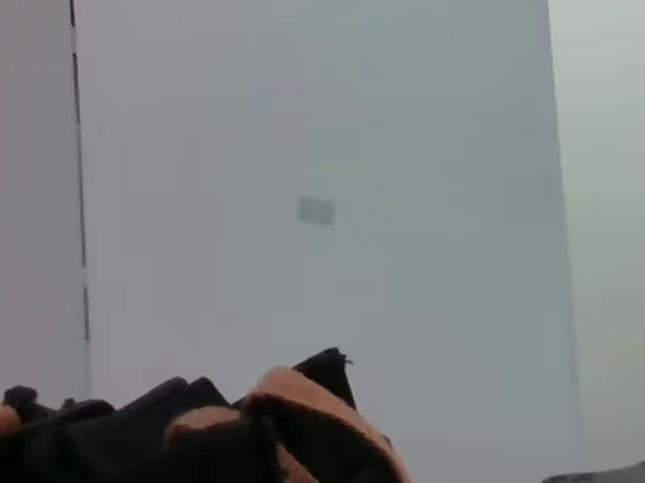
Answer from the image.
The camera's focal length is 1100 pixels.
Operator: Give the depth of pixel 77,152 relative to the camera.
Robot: ~36.9 inches
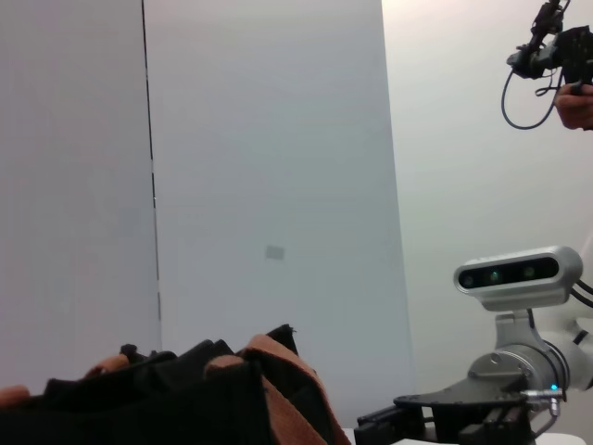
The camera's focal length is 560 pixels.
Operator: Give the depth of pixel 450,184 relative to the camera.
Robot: ~69.0 inches
